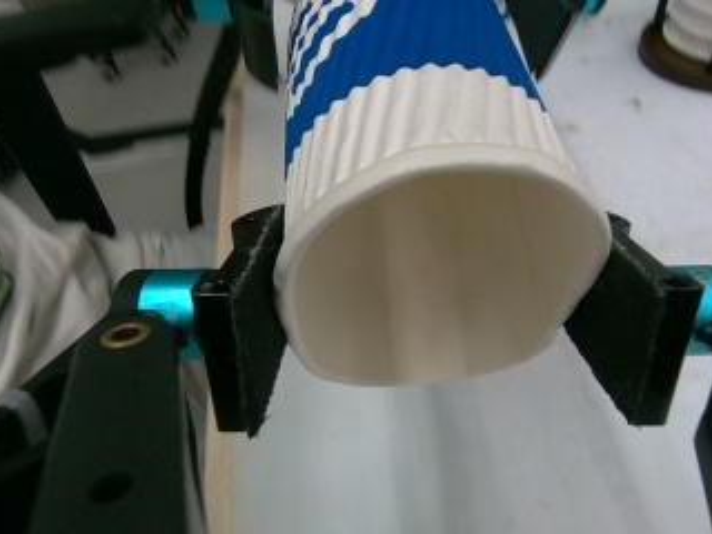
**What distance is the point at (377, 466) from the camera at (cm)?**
Roughly 18.0 centimeters.

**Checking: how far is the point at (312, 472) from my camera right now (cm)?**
Roughly 18.3 centimeters.

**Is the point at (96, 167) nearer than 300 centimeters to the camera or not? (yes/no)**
Yes.

